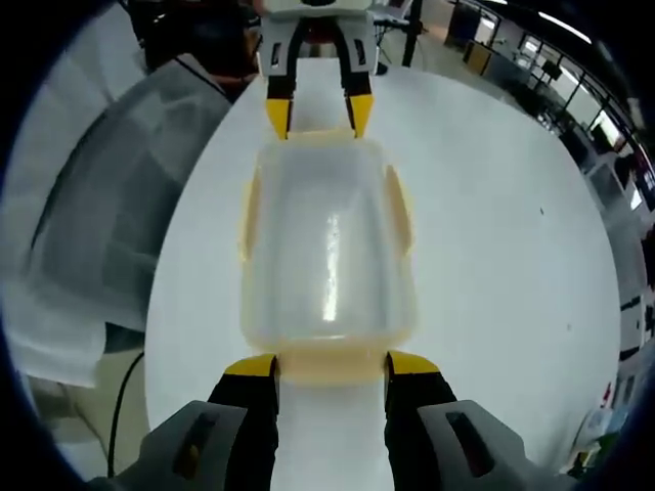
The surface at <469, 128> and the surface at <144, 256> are 58.7 cm apart.
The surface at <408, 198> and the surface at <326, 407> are 23.8 cm apart.
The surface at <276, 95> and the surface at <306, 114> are 17.6 cm apart.
